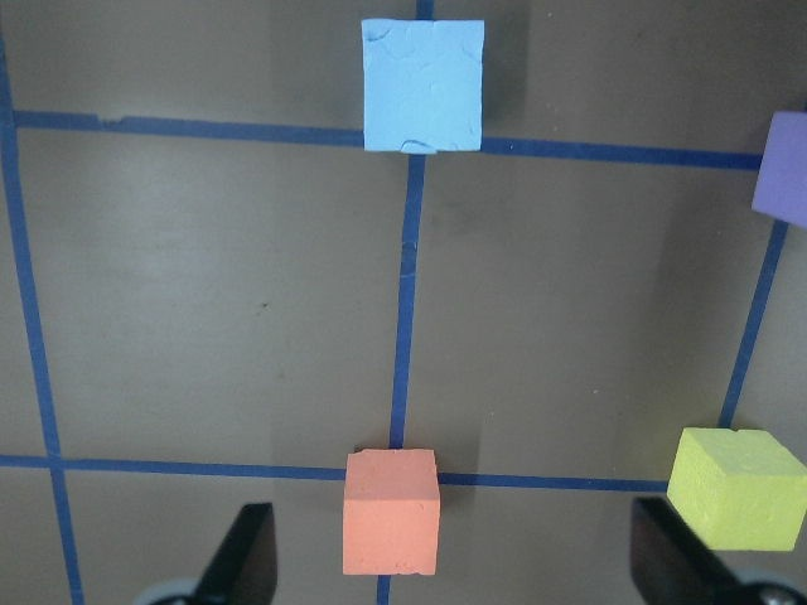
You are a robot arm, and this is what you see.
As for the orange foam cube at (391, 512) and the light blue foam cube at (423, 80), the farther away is the orange foam cube.
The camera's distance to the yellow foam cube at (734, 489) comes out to 37 cm.
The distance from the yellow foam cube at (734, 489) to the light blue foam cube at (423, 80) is 32 cm.
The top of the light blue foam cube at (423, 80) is 6 cm above the table.
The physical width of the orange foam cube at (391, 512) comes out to 6 cm.
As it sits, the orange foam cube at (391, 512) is 6 cm tall.
